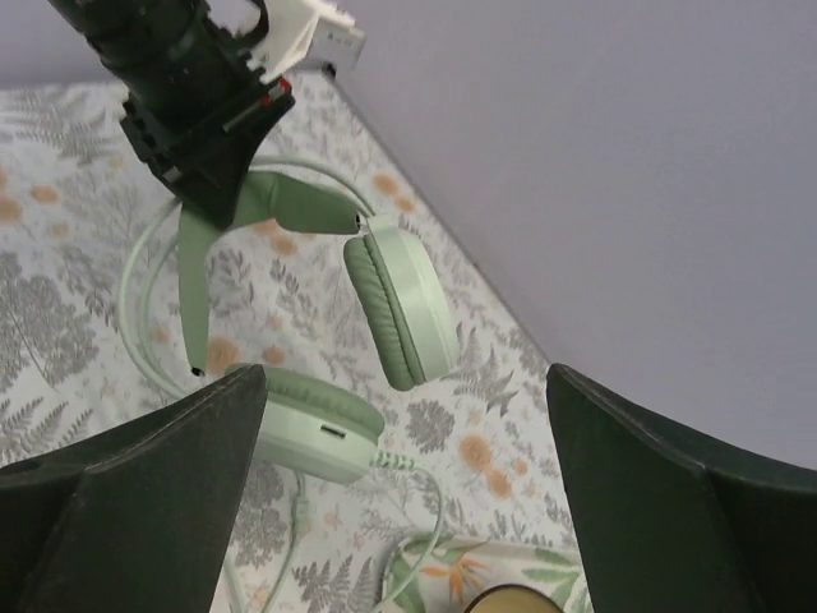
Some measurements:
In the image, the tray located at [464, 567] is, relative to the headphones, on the right.
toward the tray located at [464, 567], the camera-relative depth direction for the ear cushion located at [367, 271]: farther
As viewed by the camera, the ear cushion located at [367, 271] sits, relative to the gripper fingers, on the left.
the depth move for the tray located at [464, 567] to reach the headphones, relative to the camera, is closer
